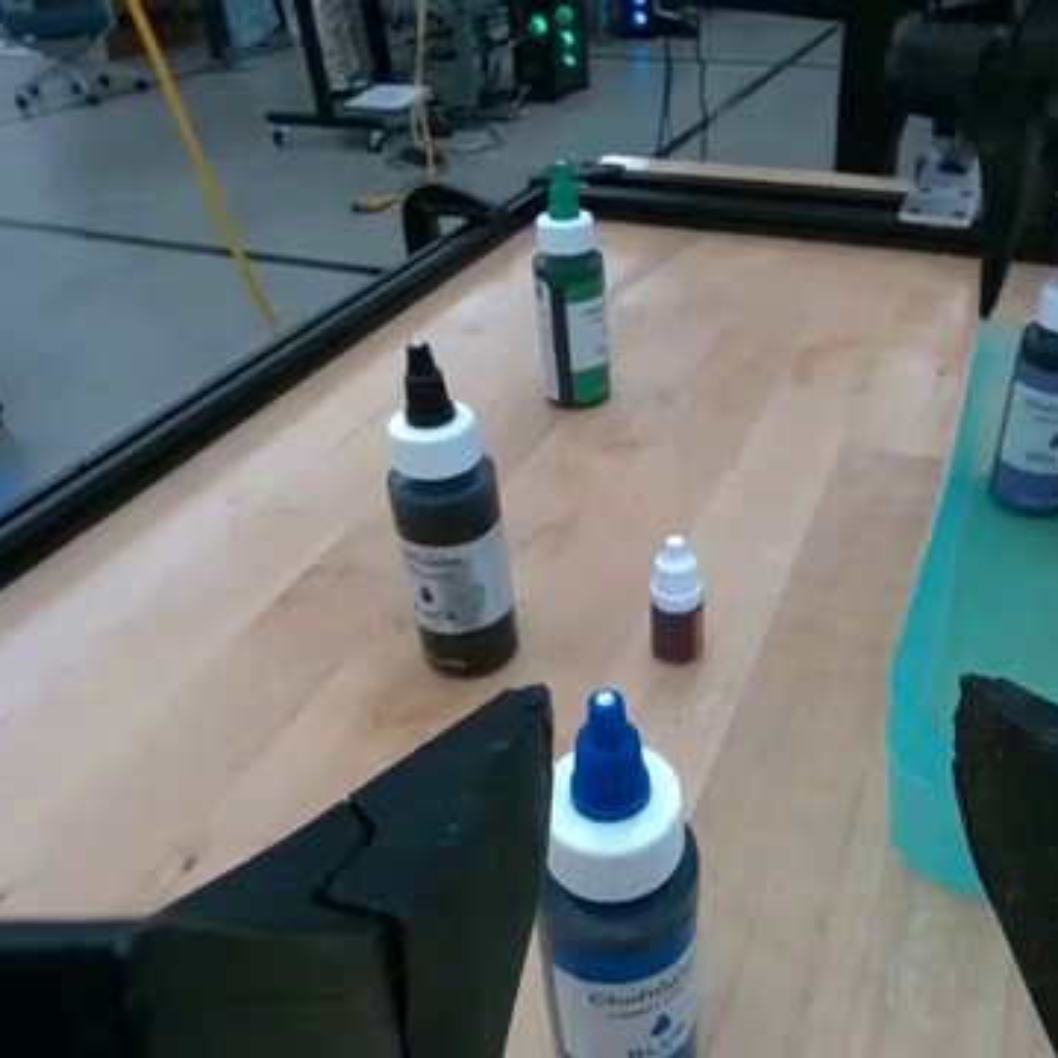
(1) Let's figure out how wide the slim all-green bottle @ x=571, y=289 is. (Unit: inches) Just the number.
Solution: 1.4
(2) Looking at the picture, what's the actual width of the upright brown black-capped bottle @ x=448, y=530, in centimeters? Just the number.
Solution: 3.5
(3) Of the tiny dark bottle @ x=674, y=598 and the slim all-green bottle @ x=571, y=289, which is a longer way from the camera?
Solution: slim all-green bottle
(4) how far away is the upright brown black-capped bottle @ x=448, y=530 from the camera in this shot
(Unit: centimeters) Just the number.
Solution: 31.5
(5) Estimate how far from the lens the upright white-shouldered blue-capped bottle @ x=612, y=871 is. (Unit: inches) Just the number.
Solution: 7.1
